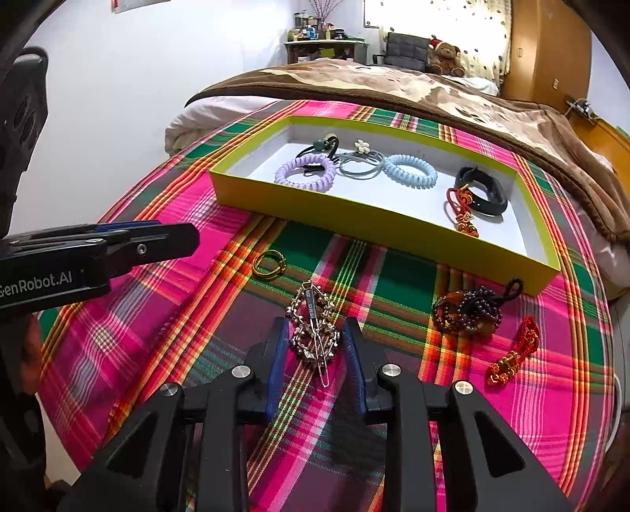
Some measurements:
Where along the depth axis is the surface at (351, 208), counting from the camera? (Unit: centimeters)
14.5 centimeters, roughly.
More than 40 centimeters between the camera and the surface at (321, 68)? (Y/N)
Y
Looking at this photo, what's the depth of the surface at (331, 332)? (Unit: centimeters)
I'd say 12.5 centimeters.
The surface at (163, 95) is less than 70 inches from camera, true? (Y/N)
Y
